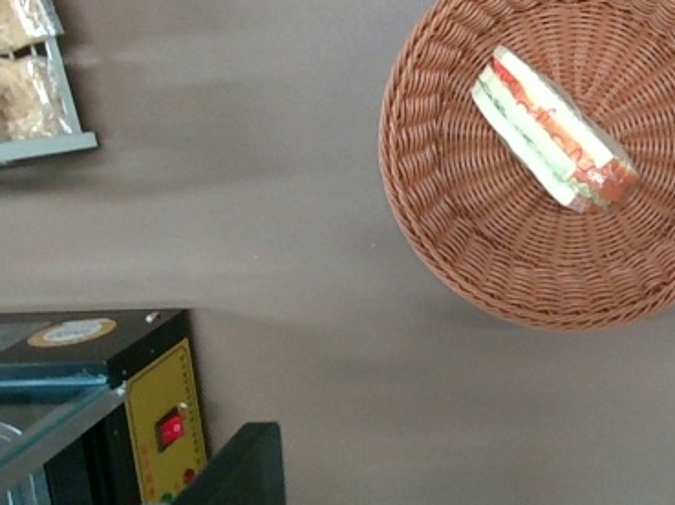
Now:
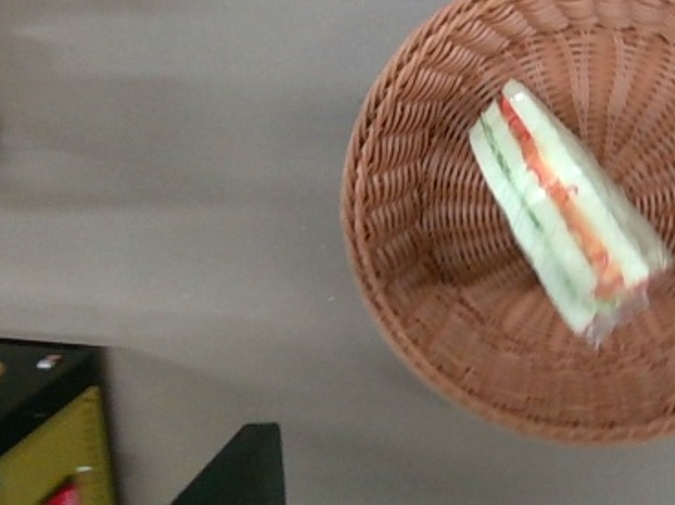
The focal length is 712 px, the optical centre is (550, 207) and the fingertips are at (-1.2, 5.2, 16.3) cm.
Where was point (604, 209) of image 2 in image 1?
[576, 119]
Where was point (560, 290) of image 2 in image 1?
[550, 179]
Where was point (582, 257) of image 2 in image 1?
[563, 153]
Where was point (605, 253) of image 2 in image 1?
[580, 148]
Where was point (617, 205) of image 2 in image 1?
[588, 125]
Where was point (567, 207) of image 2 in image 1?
[549, 123]
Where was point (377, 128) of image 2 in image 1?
[402, 91]
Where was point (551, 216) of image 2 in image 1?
[538, 132]
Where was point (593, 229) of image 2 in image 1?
[570, 133]
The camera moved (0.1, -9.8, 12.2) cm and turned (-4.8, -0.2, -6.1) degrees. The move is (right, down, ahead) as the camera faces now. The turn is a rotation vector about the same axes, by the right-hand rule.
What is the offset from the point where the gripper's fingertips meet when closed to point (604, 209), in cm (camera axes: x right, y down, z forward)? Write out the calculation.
Match in image 1: (576, 119)
Lens distortion: small
With the camera's turn undone = (576, 119) rotated by (4.8, 0.2, 6.1) degrees = (591, 61)
Shift in y = 61 - 209 = -148 px
Pixels from centre = 61 - 207 = -146 px
Depth = (focal length * move down - pixels from centre * move ahead) / shift = (712 * (-9.8) - (-146) * 12.2) / (-148) = (-6977.6 - (-1781.2)) / (-148) = -5196.4 / (-148) = 35.1 cm
Right of the camera = (x - centre x) * depth / focal length = (604 - 550) * 35.1 / 712 = 2.7 cm
Down from the camera = (y - centre y) * depth / focal length = (209 - 207) * 35.1 / 712 = 0.1 cm
From the fingertips = (right, down, depth) - fingertips = (2.7, 0.1, 35.1) - (-1.2, 5.2, 16.3) = (3.9, -5.1, 18.8) cm
Between the fingers? no
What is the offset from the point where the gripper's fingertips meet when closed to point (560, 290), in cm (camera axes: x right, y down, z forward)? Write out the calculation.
Match in image 1: (550, 179)
Lens distortion: small
With the camera's turn undone = (550, 179) rotated by (4.8, 0.2, 6.1) degrees = (559, 119)
Shift in y = 119 - 290 = -171 px
Pixels from centre = 119 - 207 = -88 px
Depth = (focal length * move down - pixels from centre * move ahead) / shift = (712 * (-9.8) - (-88) * 12.2) / (-171) = (-6977.6 - (-1073.6)) / (-171) = -5904 / (-171) = 34.5 cm
Right of the camera = (x - centre x) * depth / focal length = (560 - 550) * 34.5 / 712 = 0.5 cm
Down from the camera = (y - centre y) * depth / focal length = (290 - 207) * 34.5 / 712 = 4.0 cm
From the fingertips = (right, down, depth) - fingertips = (0.5, 4.0, 34.5) - (-1.2, 5.2, 16.3) = (1.7, -1.2, 18.2) cm
Between the fingers? no
